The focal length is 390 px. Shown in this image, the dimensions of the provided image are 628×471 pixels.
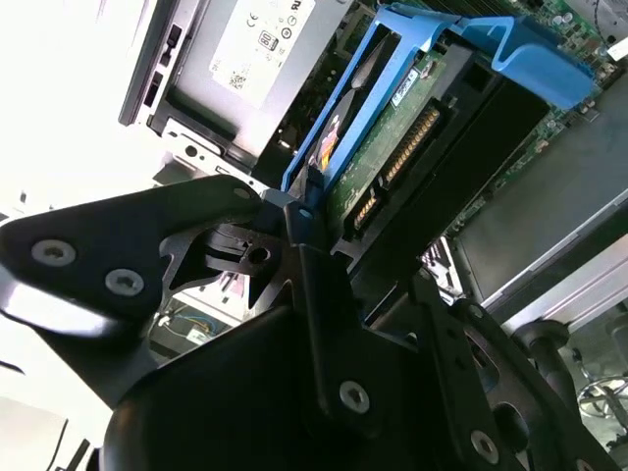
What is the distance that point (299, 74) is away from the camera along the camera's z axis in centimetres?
26.3

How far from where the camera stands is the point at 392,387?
0.251 feet

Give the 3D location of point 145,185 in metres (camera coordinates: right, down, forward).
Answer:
(-0.221, -0.063, 0.511)

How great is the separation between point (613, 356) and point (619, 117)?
1.856m

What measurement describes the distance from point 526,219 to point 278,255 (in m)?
0.343

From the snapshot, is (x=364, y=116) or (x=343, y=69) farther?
(x=343, y=69)

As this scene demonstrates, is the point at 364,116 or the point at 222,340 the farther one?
the point at 364,116

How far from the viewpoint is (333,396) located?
66 mm

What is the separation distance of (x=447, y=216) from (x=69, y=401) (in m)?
0.101

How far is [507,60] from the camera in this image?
88 mm

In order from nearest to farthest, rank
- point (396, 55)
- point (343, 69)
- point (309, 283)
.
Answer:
point (309, 283) < point (396, 55) < point (343, 69)

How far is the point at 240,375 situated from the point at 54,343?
32 mm

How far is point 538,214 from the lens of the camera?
0.365 meters

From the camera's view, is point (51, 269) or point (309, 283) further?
point (309, 283)

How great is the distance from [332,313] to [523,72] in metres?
0.069

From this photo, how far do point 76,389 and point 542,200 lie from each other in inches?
16.10

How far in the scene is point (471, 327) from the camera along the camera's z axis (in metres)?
0.117

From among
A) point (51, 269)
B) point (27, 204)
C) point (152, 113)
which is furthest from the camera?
point (27, 204)

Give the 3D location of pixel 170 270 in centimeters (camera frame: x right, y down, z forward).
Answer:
(-3.5, 0.9, 9.5)

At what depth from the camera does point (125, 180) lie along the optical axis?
50.9 centimetres

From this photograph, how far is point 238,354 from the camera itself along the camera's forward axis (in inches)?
2.78

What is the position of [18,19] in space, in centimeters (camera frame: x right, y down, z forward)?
(-31.5, -22.9, 41.1)

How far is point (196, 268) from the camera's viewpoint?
0.107m
